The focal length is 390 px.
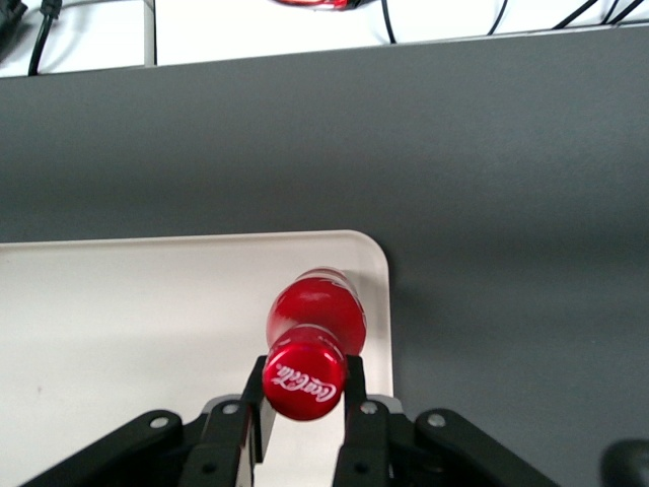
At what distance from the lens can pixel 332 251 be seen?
33.1 centimetres

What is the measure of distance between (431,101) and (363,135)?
66mm

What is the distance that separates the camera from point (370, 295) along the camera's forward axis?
1.069 ft

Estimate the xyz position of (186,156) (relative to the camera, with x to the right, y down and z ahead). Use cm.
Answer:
(-12.8, -7.8, 34.8)

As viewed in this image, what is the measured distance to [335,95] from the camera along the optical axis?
13.57 inches

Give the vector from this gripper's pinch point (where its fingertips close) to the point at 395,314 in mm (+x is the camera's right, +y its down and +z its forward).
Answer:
(65, 5, 172)

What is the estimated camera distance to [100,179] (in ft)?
1.15

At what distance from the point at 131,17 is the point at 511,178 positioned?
0.38 meters

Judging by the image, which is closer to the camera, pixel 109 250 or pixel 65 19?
pixel 109 250

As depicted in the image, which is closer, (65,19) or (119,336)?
(119,336)

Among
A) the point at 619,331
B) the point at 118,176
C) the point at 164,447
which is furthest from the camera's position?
the point at 118,176

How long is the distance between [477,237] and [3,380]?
16.95 inches

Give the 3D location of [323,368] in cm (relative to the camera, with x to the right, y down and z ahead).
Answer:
(-0.2, 3.9, 12.2)

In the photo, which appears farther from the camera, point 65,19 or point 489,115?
point 65,19

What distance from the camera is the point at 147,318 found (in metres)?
0.34

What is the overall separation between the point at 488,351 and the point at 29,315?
15.71 inches

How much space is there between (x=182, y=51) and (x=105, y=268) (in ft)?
0.70

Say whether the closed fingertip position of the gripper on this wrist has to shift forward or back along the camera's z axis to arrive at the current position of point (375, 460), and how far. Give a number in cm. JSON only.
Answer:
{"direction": "back", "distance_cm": 7.4}

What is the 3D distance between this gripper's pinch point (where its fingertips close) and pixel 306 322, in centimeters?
2.2

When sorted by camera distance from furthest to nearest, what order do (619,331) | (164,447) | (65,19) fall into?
(65,19), (619,331), (164,447)

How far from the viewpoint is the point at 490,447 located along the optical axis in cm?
9.0

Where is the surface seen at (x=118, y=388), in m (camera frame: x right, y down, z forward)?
(-0.182, 0.125, 0.334)

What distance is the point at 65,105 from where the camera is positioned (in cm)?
35.8

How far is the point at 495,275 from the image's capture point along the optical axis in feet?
1.06

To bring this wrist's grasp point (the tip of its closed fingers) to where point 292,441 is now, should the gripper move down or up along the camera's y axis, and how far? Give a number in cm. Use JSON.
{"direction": "down", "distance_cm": 11.0}

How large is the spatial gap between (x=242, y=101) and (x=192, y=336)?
21.1 centimetres

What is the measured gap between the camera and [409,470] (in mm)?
97
